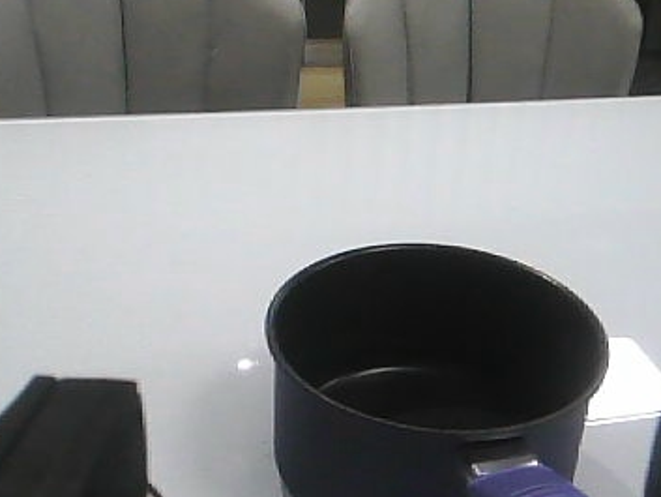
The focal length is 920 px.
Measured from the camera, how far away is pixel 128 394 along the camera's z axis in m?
0.099

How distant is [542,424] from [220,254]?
35.0 cm

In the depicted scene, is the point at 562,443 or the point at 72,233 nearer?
the point at 562,443

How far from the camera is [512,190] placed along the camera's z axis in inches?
32.00

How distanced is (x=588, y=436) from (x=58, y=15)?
3.406ft

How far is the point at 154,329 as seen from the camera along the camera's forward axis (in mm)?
599

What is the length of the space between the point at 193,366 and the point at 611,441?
24.8 cm

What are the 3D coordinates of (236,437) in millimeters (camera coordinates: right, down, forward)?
(-51, 103, 508)

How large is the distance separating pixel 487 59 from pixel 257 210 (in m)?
0.807

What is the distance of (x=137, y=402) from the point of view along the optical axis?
10.2 cm

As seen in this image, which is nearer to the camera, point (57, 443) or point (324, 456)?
point (57, 443)

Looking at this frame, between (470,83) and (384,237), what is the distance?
807mm

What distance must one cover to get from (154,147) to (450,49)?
0.705 m

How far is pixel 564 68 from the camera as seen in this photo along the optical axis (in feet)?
4.683

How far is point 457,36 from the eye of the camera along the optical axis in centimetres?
143.4

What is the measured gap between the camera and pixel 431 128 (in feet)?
3.074

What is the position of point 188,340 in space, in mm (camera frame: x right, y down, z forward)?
(-89, 58, 589)

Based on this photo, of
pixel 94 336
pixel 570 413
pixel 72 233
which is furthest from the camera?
pixel 72 233

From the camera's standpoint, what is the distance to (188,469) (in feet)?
1.595

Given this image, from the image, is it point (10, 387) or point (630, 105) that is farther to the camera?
point (630, 105)

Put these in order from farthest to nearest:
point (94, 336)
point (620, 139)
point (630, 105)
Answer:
point (630, 105)
point (620, 139)
point (94, 336)

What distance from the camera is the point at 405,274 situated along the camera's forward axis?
1.738 feet

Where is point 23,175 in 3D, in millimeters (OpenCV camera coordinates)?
(-258, -62, 796)
